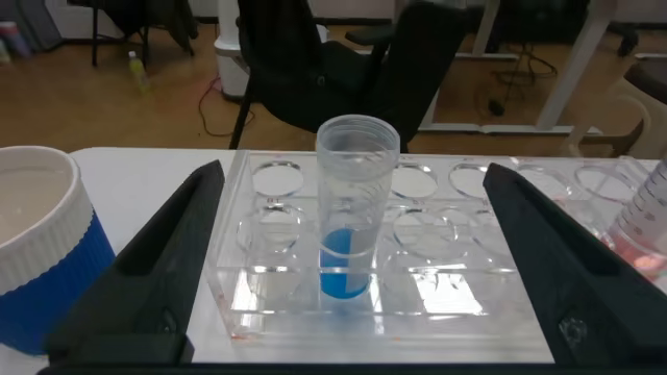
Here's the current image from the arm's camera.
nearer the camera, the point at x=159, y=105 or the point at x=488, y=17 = the point at x=159, y=105
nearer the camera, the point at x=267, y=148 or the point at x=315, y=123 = the point at x=315, y=123
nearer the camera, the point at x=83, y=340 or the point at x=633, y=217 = the point at x=83, y=340
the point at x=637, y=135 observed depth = 122 cm
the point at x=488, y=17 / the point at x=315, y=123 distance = 192 cm
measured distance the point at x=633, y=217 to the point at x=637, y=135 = 147 cm
